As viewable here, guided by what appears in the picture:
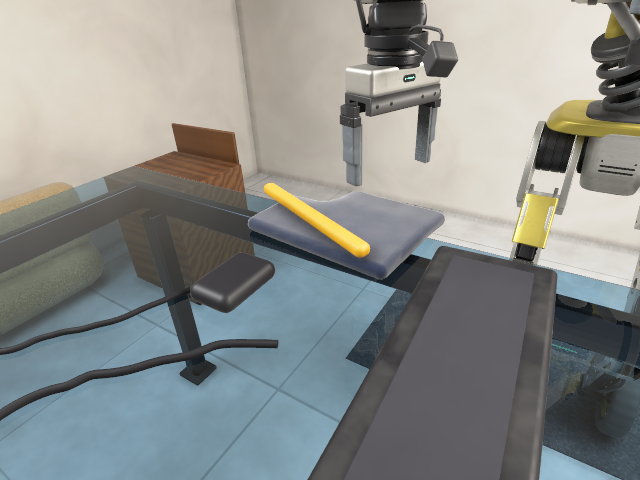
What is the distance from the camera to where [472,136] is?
6.675ft

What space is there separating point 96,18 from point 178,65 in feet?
1.531

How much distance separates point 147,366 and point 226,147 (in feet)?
4.440

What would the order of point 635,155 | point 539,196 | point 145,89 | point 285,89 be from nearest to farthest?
point 635,155
point 539,196
point 145,89
point 285,89

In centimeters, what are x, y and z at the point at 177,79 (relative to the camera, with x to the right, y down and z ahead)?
(-79.1, -89.1, 221.4)

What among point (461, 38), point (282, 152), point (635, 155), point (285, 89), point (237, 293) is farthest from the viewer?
point (282, 152)

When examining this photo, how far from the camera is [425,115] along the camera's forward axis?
0.515 meters

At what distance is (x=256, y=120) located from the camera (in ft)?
9.047

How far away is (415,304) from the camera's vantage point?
48.2cm

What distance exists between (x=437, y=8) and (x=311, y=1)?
2.307ft

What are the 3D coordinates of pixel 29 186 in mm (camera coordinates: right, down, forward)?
(-1257, -232, 1725)

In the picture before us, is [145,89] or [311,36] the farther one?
[311,36]

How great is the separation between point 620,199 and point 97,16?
98.55 inches

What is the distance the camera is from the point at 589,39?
5.308 ft

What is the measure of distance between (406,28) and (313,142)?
2.211 m

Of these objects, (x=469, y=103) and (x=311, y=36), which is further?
(x=311, y=36)

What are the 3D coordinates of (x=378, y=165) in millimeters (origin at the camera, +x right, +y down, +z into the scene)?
(353, -449, 2403)

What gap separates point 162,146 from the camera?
2.236 meters

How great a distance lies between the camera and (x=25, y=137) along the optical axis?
65.71 inches

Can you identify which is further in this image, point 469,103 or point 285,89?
point 285,89

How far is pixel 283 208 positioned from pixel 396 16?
38.2 cm

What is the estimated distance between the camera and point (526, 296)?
18.92 inches

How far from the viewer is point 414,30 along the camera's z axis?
1.374 feet
